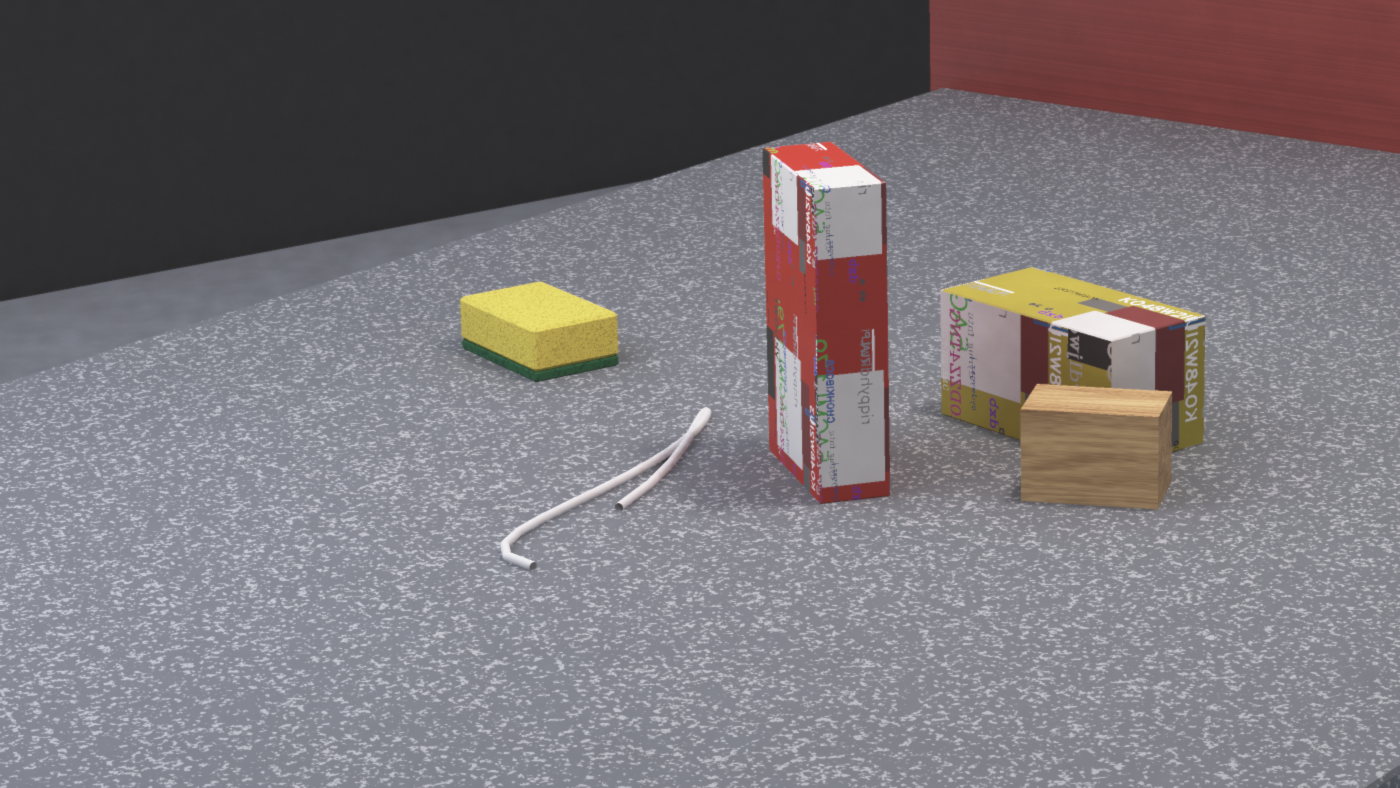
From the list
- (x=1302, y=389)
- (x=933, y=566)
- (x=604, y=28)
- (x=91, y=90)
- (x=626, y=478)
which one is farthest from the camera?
(x=604, y=28)

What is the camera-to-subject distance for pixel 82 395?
7.046 feet

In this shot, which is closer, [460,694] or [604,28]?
[460,694]

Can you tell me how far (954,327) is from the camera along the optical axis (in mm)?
2042

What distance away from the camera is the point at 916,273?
2.351 metres

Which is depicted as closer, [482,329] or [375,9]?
[482,329]

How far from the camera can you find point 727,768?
5.232 ft

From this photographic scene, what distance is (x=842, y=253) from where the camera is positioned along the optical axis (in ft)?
6.197

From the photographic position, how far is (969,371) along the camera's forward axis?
2.040 metres

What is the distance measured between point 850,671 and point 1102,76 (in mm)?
1152

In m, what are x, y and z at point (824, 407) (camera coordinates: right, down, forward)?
(0.064, 0.007, 1.910)

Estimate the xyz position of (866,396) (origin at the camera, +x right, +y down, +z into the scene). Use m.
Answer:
(0.086, 0.001, 1.915)

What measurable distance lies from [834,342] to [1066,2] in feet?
3.059

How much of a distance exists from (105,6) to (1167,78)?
110.76 inches

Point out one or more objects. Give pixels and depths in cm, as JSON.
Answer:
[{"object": "box", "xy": [1064, 348], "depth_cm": 197.3}]

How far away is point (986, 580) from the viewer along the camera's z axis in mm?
1809

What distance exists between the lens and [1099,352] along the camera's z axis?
1.952 meters

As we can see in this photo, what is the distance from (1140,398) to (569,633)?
352 mm
